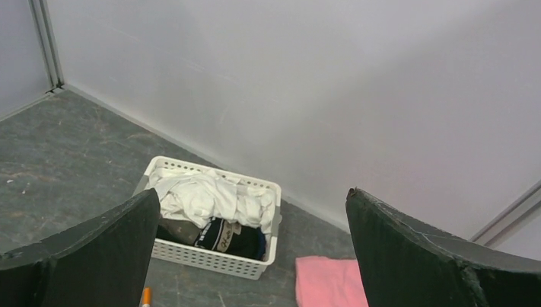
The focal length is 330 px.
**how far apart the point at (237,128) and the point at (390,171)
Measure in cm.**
About 36.5 cm

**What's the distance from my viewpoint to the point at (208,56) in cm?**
About 73.1 cm

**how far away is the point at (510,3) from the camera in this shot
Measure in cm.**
About 48.5 cm

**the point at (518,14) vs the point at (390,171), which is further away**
The point at (390,171)

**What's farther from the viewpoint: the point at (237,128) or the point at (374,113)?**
The point at (237,128)

